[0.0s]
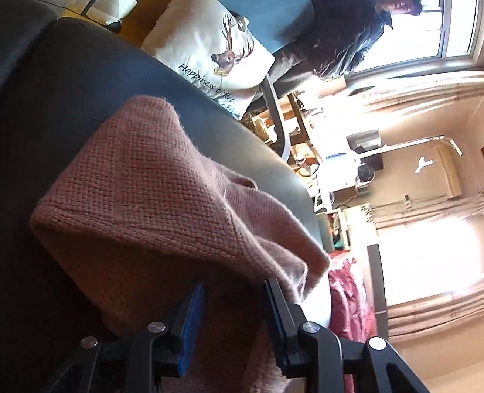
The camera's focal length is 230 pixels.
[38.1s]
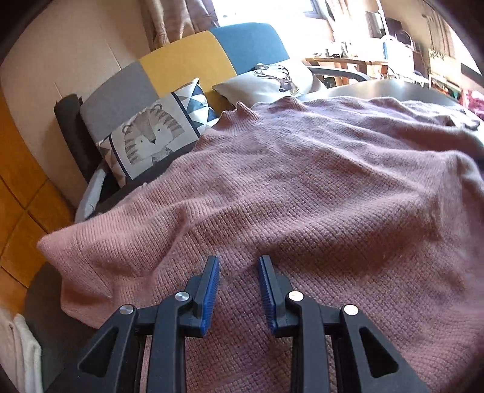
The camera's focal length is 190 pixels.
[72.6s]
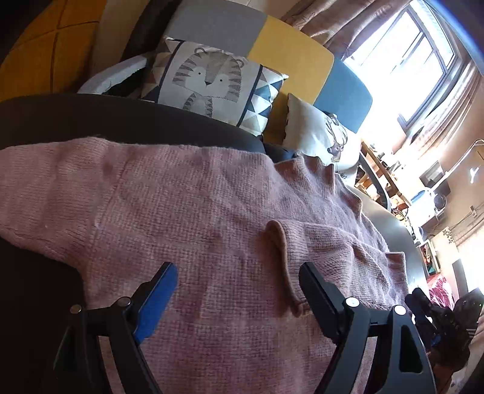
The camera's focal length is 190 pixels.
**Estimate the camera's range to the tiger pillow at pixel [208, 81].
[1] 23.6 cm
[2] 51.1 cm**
[2]

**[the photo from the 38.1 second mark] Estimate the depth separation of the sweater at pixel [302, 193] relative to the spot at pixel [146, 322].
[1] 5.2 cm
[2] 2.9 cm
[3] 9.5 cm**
[3]

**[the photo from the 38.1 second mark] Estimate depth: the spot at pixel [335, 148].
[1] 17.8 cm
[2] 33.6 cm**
[1]

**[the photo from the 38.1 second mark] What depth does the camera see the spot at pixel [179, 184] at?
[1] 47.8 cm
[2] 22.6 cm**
[2]

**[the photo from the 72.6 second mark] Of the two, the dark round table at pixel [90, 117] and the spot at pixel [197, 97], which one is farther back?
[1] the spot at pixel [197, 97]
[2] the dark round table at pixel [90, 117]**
[1]

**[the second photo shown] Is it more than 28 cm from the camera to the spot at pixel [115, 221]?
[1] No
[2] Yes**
[1]

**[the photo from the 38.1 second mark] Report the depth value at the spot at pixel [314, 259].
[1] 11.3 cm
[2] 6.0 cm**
[1]

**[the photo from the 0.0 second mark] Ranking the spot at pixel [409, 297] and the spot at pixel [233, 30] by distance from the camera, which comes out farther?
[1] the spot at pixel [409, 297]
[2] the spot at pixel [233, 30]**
[1]

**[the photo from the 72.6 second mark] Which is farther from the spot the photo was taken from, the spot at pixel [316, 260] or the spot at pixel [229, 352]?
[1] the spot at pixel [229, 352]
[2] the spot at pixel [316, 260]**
[2]

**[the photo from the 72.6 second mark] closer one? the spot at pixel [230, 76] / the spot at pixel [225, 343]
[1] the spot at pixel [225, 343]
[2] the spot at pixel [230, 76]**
[1]

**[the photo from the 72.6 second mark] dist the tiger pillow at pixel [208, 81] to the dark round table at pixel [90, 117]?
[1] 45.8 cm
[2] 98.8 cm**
[1]

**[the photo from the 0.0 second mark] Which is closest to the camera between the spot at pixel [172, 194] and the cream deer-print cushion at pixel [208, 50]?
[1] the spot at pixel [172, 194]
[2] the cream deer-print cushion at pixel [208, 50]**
[1]

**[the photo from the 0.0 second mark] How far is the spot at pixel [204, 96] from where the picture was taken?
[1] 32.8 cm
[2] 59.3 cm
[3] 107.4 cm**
[1]

